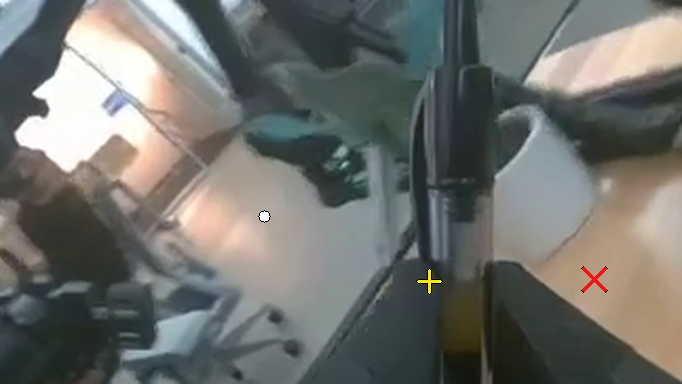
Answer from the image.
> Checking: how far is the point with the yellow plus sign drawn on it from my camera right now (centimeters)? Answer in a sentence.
The camera is separated from the point with the yellow plus sign drawn on it by 9.3 cm.
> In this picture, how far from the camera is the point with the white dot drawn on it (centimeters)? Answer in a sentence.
From the viewpoint of this photo, the point with the white dot drawn on it is 363.5 cm away.
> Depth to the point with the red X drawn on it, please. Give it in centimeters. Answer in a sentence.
The point with the red X drawn on it lies at roughly 43.4 cm from the camera.
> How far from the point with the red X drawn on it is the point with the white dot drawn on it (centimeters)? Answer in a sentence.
A string stretched from the point with the white dot drawn on it to the point with the red X drawn on it would measure 325.0 cm.
